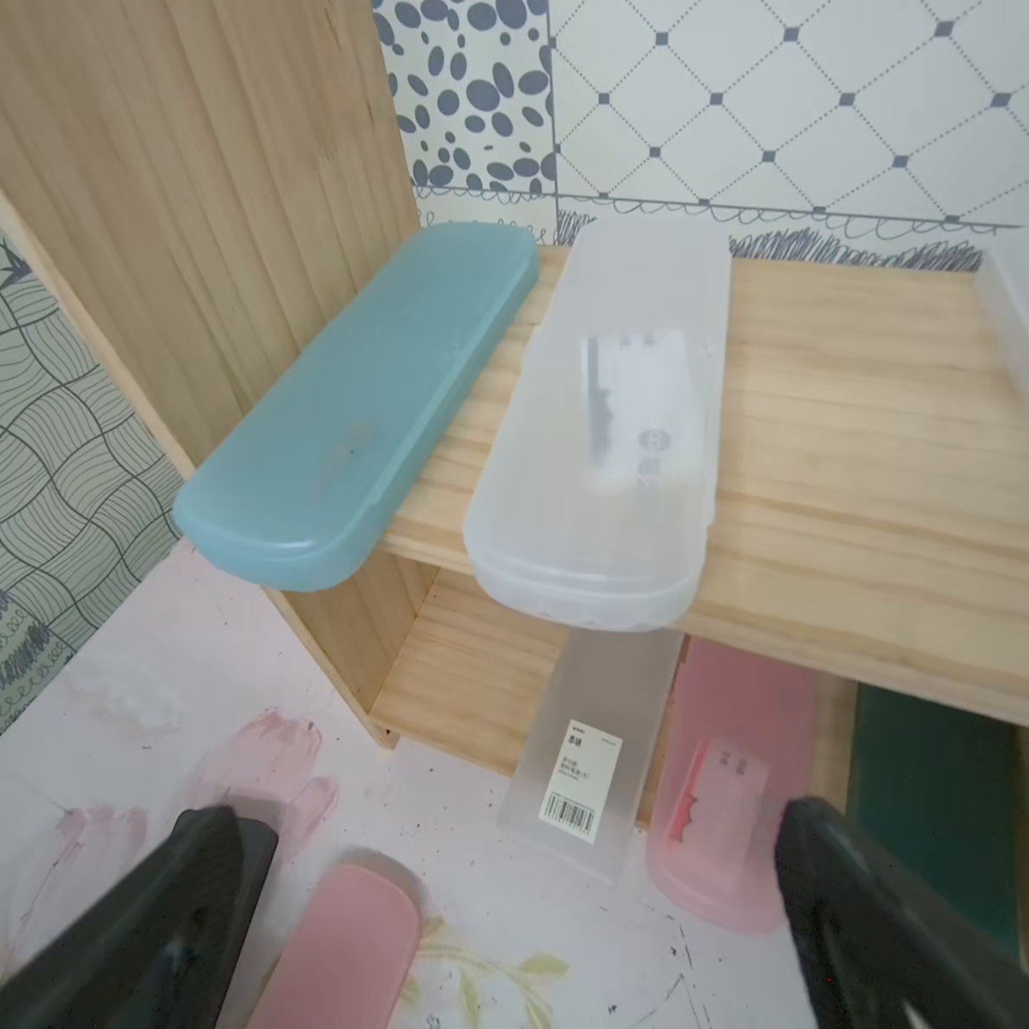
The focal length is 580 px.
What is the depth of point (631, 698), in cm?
35.3
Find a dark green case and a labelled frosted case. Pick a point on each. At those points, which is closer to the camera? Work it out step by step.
Dark green case: pixel (927, 801), depth: about 30.0 cm
Labelled frosted case: pixel (588, 740), depth: about 34.0 cm
Compare the depths: 30.0 < 34.0
Closer to the camera: dark green case
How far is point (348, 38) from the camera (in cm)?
26.4
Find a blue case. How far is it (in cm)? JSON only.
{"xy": [357, 402], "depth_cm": 22.6}
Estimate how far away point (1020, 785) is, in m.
0.30
